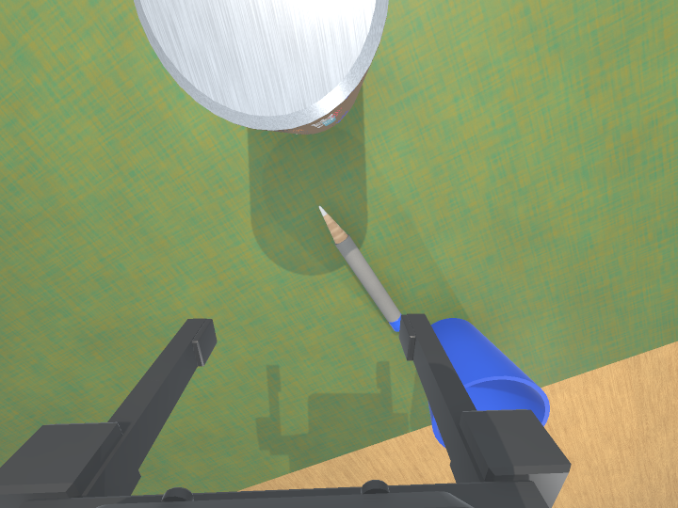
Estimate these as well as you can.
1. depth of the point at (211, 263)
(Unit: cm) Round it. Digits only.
23
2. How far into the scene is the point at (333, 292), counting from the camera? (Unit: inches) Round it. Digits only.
9
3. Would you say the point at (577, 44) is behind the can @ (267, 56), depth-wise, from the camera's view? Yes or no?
Yes.
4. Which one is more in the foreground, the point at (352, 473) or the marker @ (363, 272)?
marker @ (363, 272)
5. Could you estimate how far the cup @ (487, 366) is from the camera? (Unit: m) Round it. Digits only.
0.18
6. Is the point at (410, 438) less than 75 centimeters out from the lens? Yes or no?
No.
